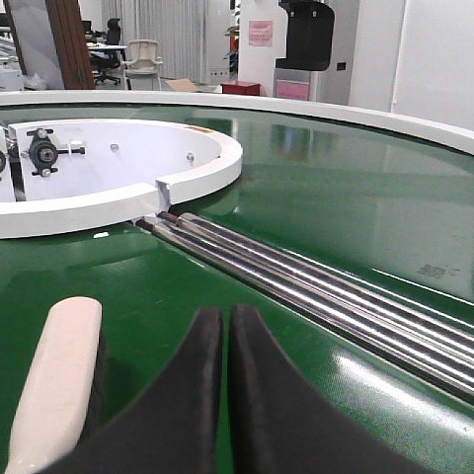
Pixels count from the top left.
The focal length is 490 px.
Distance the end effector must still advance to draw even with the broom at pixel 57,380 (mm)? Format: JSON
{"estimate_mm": 124}
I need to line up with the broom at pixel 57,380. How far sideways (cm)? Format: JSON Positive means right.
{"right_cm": -9.2}
